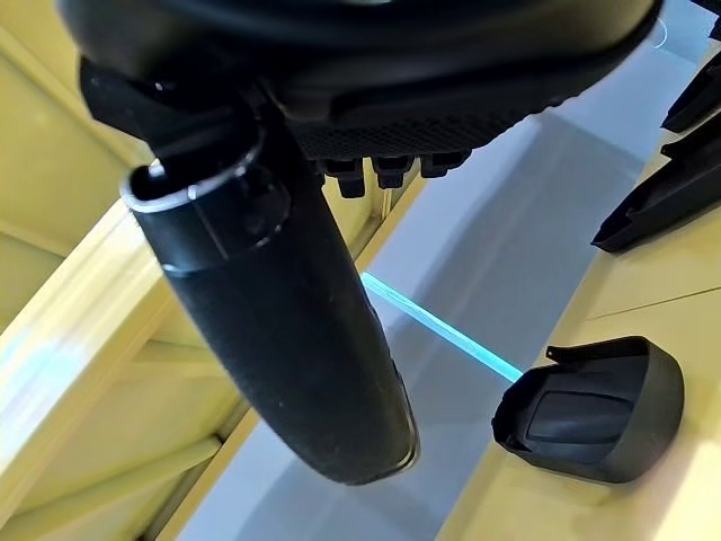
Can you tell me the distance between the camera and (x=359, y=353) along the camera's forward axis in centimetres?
6.4

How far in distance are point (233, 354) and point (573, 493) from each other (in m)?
0.452

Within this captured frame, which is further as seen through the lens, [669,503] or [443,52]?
[669,503]

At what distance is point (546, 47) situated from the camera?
45mm

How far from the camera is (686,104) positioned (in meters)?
0.676

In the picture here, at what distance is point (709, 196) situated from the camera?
450 mm

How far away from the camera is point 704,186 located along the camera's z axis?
17.47 inches

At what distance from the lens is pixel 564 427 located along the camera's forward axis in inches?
16.72

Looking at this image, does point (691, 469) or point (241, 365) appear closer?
point (241, 365)

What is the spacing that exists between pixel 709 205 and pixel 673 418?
34.7cm

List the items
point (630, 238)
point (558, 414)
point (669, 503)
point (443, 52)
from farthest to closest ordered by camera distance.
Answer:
point (630, 238) → point (558, 414) → point (669, 503) → point (443, 52)

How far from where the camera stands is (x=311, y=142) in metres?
0.061

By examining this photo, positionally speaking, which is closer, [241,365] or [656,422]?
[241,365]

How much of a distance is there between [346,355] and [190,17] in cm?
5.3

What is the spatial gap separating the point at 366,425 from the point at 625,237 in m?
0.698

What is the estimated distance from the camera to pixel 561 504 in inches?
14.57

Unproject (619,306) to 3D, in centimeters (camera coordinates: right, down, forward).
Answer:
(39.8, 3.9, 51.9)

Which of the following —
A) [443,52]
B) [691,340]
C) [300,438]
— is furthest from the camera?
[691,340]

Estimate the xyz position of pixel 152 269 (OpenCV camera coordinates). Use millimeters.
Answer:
(-126, -7, 208)

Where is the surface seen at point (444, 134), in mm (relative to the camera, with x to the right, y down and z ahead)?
(15, -26, 61)

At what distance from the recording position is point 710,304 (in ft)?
1.177

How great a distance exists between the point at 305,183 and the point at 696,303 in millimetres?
509

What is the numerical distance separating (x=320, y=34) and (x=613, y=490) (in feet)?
1.436
